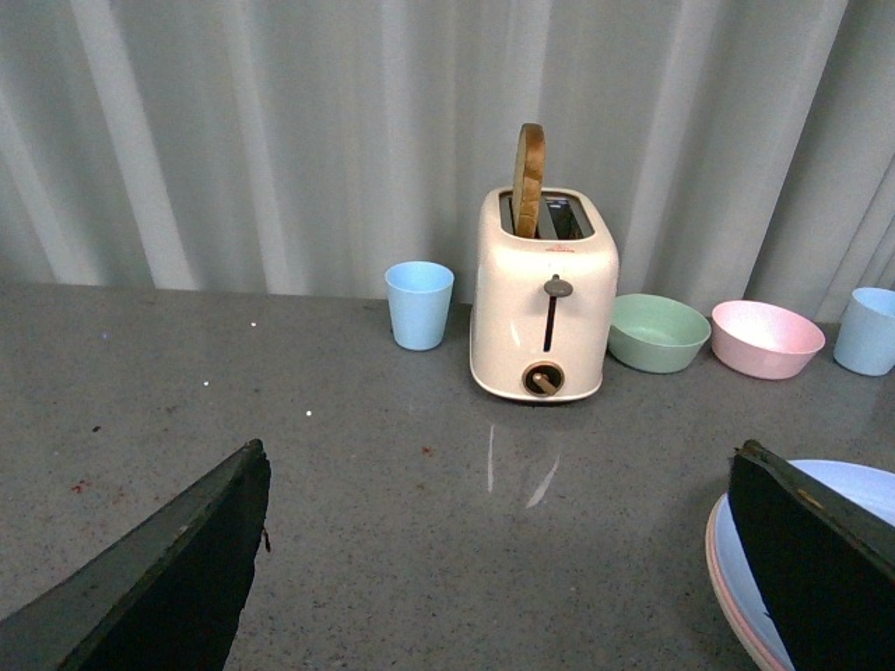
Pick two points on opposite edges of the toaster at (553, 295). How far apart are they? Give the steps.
Actual span: about 12.6 cm
Opposite edges: (476, 289), (612, 300)
Apparent span = sqrt((612 - 476)^2 + (300 - 289)^2) = 136 px
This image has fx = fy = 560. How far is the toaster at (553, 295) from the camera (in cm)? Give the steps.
Distance from the camera = focal length * actual span / apparent span = 560 * 12.6 / 136 = 51.9 cm
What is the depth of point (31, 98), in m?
0.647
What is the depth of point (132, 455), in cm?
49.7
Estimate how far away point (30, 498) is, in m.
0.451
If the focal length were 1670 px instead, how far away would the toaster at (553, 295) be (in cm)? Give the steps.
Distance from the camera = focal length * actual span / apparent span = 1670 * 12.6 / 136 = 154.7 cm
